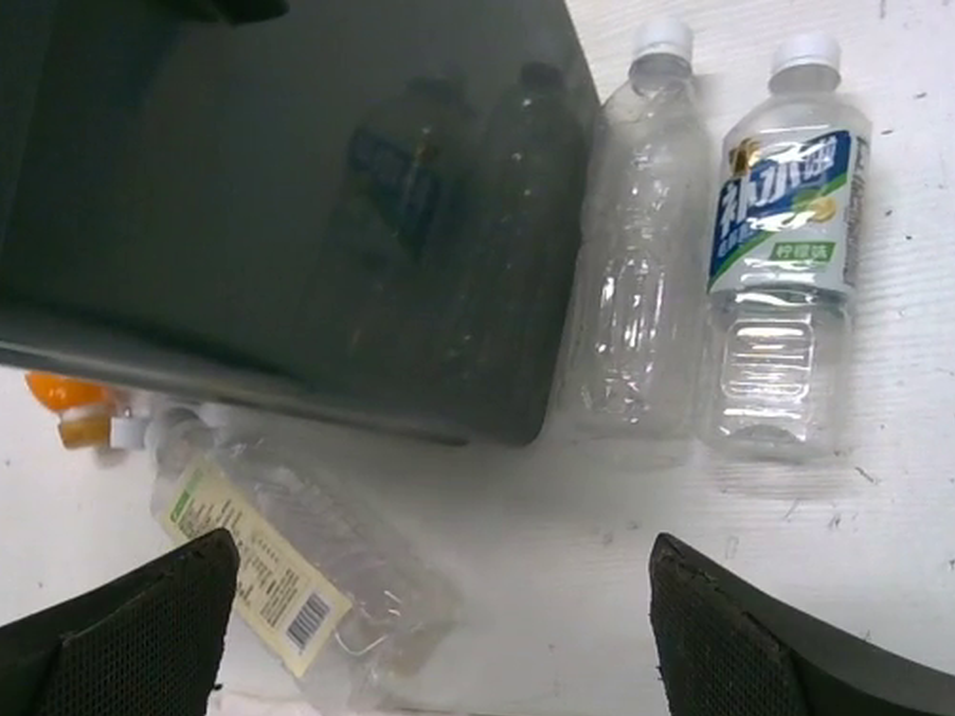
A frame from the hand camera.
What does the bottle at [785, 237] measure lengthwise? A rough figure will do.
Approx. 20 centimeters.
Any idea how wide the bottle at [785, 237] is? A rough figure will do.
Approx. 6 centimeters.
